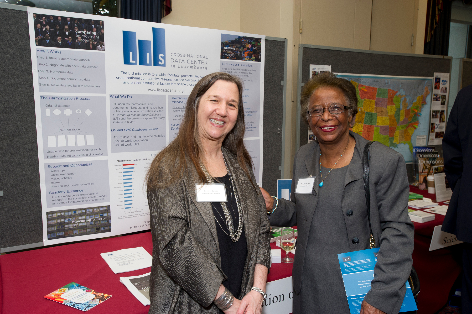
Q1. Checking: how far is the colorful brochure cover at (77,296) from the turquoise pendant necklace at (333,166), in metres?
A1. 1.06

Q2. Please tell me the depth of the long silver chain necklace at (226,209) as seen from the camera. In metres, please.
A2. 1.21

